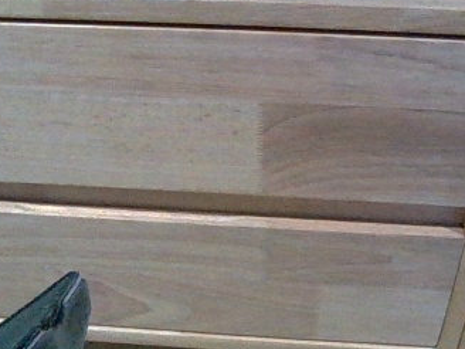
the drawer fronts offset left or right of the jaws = 9.0 centimetres to the left
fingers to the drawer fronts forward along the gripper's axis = 30.4 centimetres
